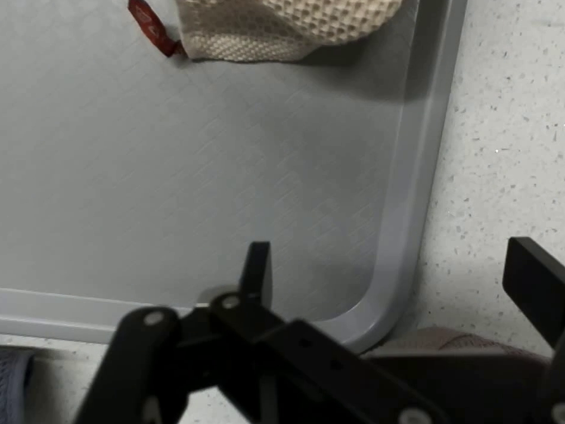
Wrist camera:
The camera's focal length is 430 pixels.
Q: Please report the distance between the lens and the spot at (x=5, y=256). Answer in centimeters.
A: Approximately 26.5 cm.
Q: Please tell me the depth of the spot at (x=16, y=34) as seen from the camera. Answer in centimeters.
A: Approximately 23.8 cm.
Q: Which object has the greater depth, the spot at (x=221, y=210) or the spot at (x=273, y=37)?
A: The spot at (x=221, y=210).
